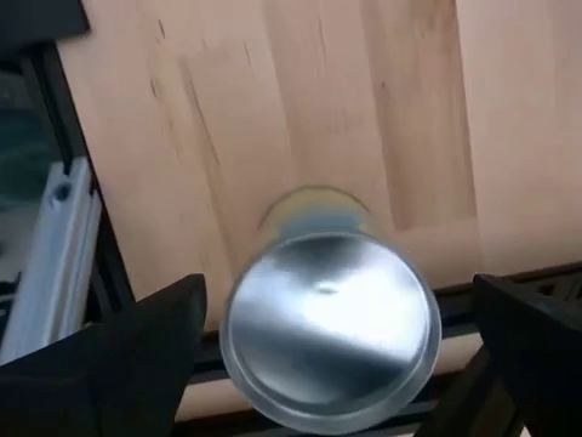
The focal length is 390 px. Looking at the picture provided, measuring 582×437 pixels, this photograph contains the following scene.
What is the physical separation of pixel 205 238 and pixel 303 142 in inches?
2.79

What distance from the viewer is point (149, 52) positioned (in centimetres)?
19.1

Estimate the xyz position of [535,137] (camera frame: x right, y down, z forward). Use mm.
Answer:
(123, -41, 193)

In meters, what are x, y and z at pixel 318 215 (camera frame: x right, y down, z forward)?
(0.010, -0.001, 0.139)

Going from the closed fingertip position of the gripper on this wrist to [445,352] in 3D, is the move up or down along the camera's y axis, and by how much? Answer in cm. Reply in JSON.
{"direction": "down", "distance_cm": 5.2}

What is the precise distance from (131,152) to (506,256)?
20.2 cm

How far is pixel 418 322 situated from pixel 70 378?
89 millimetres

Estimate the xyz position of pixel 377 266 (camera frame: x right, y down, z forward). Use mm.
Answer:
(24, 13, 110)

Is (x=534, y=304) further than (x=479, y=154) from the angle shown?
No

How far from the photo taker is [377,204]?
0.203 metres

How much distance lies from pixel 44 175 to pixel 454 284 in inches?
8.77

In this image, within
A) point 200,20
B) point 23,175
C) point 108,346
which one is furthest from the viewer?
point 23,175

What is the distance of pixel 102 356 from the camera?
6.3 cm

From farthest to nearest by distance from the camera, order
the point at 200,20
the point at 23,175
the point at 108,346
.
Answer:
the point at 23,175 → the point at 200,20 → the point at 108,346

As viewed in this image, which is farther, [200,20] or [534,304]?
[200,20]

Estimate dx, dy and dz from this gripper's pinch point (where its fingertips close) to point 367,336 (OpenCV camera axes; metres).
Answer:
(0.007, 0.015, 0.005)

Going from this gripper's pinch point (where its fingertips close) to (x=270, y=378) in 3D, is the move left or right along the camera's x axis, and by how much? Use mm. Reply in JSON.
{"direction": "left", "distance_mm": 21}

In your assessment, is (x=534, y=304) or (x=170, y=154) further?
(x=170, y=154)

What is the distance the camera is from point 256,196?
20.4 cm

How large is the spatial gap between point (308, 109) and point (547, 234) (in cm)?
14.2

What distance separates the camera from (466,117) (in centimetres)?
19.3

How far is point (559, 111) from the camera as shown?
19.1 cm

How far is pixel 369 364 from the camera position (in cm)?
11.5

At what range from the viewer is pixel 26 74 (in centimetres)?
19.2

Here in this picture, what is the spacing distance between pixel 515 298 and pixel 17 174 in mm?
234

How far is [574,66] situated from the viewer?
0.186 metres

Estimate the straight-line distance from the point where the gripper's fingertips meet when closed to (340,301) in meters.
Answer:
0.005
